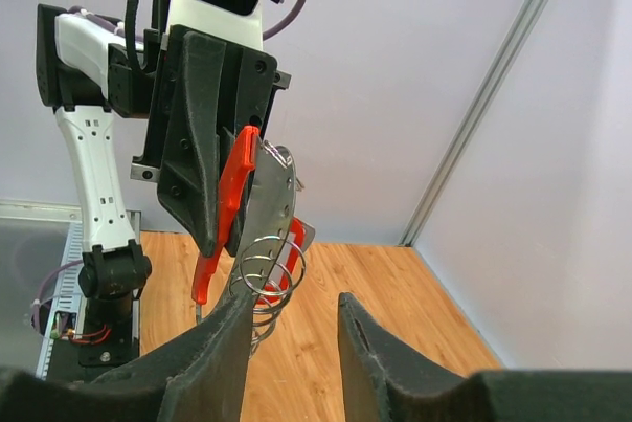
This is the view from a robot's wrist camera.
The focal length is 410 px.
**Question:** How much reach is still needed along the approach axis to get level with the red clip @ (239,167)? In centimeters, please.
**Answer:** Around 6.8 centimetres.

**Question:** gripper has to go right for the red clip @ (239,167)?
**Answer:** No.

